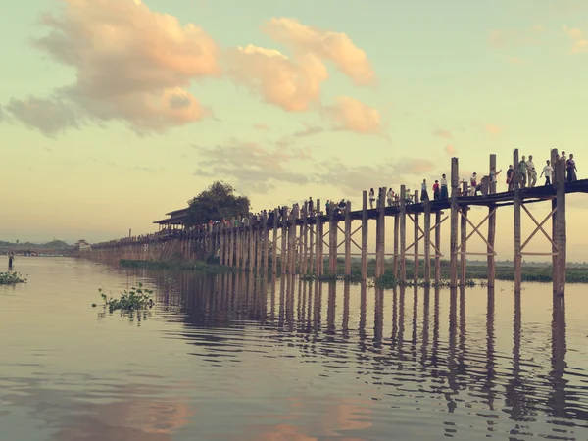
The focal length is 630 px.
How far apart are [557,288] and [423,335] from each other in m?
13.6

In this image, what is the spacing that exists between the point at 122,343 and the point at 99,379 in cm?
365

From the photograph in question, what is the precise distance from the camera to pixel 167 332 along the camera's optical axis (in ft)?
48.8

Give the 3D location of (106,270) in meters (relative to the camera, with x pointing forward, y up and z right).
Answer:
(63.59, -5.09, -18.92)

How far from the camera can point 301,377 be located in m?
9.89

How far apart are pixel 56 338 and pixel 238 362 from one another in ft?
15.8

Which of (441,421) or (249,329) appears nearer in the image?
(441,421)

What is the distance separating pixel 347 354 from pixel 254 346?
6.67ft

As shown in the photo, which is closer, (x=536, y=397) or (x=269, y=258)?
(x=536, y=397)

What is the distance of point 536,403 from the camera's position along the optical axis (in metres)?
8.48

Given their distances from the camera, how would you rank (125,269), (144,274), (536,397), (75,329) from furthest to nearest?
1. (125,269)
2. (144,274)
3. (75,329)
4. (536,397)

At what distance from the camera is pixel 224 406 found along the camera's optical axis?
802 centimetres

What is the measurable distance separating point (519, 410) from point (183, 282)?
103 ft

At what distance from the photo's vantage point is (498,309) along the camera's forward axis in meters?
22.3

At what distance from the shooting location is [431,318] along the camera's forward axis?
62.2 feet

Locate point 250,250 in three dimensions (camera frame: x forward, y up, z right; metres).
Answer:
(56.41, -2.67, -3.90)

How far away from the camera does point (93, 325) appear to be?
15945 mm

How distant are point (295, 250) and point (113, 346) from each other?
36.2 m

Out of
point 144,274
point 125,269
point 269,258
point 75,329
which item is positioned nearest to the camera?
point 75,329

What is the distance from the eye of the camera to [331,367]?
1076 cm

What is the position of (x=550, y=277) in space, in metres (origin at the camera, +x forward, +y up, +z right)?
(51.00, -4.64, 20.72)

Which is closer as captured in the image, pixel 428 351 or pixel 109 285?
pixel 428 351

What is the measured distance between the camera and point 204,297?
85.7 ft
